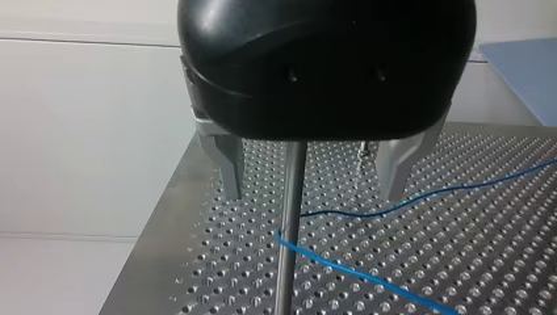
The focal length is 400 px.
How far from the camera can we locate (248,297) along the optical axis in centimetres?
31.3

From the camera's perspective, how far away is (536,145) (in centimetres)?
64.6

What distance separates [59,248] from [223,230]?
1.214m

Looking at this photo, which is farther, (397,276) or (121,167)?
(121,167)

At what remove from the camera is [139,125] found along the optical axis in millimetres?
1210

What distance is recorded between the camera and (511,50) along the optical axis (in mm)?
1103

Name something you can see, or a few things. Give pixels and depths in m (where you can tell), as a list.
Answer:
- upright post [289, 222]: 0.246 m
- blue cable [368, 276]

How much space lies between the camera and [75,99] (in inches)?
46.26

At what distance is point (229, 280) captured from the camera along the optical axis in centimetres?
32.9

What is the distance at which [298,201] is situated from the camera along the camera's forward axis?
0.782 feet

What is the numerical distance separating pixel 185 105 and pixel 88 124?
0.306 meters

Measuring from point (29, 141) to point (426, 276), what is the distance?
50.69 inches

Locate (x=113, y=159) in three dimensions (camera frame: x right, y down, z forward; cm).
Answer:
(-53.5, -3.3, 126.5)

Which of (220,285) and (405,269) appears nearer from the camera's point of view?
(220,285)

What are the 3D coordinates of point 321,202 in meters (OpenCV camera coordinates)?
(0.043, 0.037, 0.447)

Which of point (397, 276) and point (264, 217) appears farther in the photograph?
point (264, 217)

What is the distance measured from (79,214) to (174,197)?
1.089 m

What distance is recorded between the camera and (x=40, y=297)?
1163 millimetres
